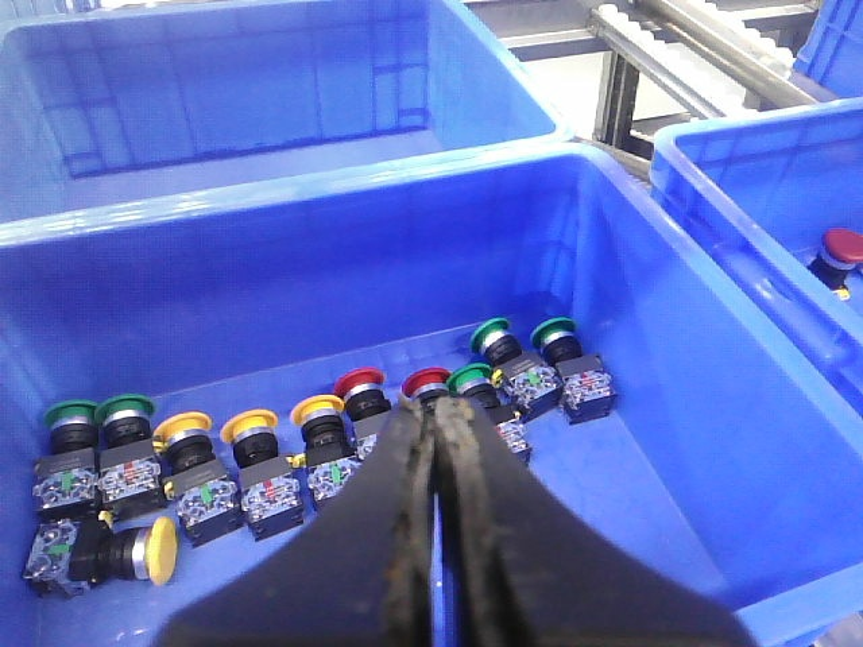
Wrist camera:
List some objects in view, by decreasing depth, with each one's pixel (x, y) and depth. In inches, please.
- blue plastic bin: [99, 108], 26.0 in
- blue plastic bin: [761, 196], 22.2 in
- blue plastic bin: [724, 463], 15.3 in

